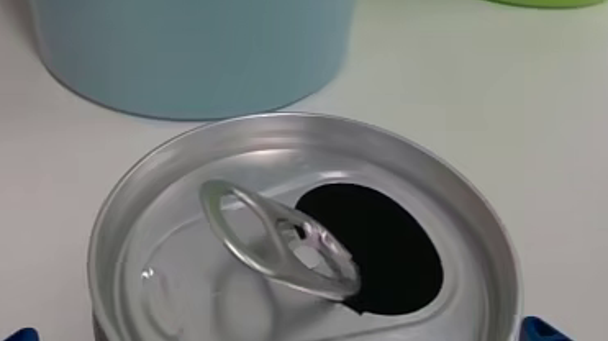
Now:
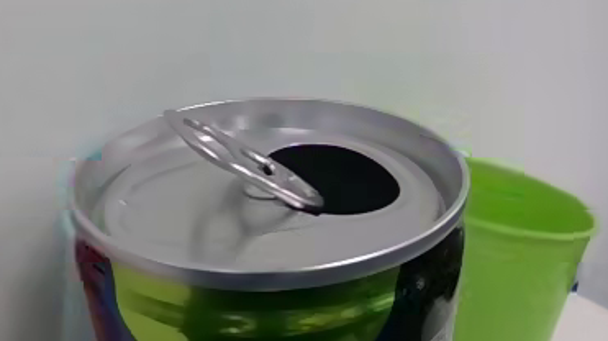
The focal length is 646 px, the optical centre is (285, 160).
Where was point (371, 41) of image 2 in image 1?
out of view
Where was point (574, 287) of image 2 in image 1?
out of view
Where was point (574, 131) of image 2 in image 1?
out of view
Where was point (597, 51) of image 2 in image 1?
out of view
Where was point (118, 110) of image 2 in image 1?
out of view
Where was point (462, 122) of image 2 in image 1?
out of view
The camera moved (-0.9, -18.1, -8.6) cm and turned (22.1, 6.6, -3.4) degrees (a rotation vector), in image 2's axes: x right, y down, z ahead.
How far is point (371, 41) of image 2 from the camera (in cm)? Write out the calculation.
In image 1: out of view, so can't triangulate
Depth ≈ 47.6 cm
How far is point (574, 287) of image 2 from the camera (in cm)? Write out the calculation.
In image 1: out of view, so can't triangulate
Depth ≈ 88.3 cm
